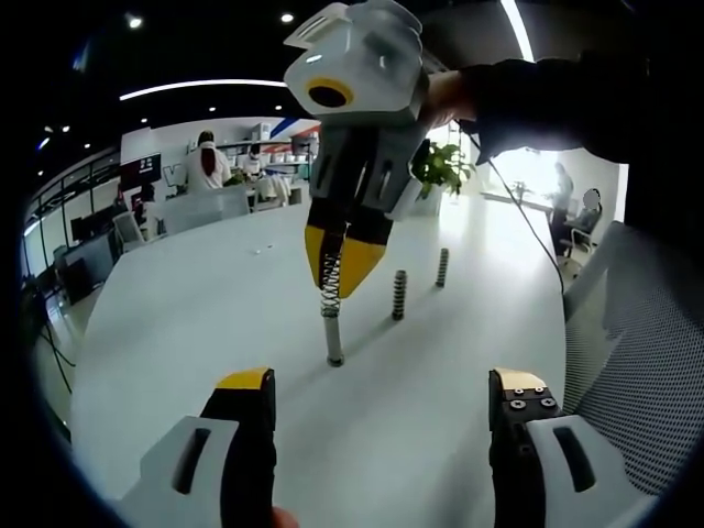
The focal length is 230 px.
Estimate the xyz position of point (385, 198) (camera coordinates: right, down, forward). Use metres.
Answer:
(0.009, -0.044, 0.138)

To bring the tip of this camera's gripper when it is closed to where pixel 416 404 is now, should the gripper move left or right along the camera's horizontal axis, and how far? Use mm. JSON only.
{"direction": "right", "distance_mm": 34}

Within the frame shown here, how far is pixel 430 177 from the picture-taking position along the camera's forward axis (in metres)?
0.779

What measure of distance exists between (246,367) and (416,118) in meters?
0.249

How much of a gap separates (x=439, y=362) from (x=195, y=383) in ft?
0.789

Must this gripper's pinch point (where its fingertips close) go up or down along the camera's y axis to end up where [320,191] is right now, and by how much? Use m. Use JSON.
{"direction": "up", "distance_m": 0.115}

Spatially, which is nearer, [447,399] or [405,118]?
[405,118]

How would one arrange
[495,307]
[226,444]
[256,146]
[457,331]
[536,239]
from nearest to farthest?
[226,444] → [457,331] → [495,307] → [536,239] → [256,146]

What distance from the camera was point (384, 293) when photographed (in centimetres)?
33.7

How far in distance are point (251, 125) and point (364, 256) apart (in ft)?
15.277

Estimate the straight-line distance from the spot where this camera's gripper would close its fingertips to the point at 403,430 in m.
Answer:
0.069

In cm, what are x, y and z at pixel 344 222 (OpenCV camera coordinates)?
(-1.9, -3.5, 16.6)

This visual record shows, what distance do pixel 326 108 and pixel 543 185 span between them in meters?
3.881

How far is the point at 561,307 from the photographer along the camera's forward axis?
28.3cm

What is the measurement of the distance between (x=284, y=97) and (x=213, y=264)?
4444 mm

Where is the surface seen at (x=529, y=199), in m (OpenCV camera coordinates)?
(2.386, -1.067, 2.772)

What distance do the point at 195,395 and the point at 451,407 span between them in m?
0.224

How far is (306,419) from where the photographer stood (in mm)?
147

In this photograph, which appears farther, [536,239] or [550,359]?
[536,239]

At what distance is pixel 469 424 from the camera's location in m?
0.141

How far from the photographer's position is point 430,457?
0.389 feet

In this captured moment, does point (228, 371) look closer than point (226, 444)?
No

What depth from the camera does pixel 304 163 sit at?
139.21 inches

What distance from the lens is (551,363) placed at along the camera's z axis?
185 millimetres

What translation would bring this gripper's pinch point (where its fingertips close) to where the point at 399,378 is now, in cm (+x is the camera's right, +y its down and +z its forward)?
(2.3, 3.8, 7.5)

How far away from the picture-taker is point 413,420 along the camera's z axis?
15.0cm

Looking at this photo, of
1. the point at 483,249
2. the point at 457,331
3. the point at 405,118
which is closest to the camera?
the point at 405,118
